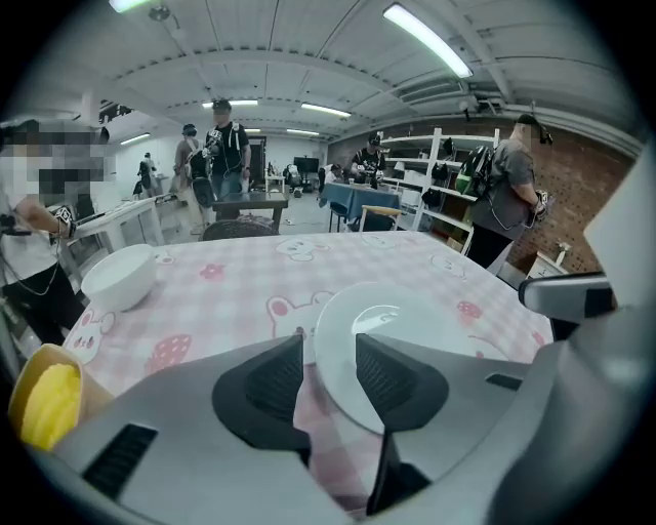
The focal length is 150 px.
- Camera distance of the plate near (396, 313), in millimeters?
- About 160mm
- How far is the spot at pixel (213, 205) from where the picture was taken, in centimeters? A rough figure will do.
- About 105cm
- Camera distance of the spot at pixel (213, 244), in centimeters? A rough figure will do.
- About 25cm
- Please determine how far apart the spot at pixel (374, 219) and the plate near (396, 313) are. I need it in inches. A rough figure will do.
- About 54in
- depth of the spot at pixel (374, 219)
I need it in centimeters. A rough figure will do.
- About 140cm
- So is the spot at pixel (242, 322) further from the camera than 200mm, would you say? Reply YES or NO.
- NO
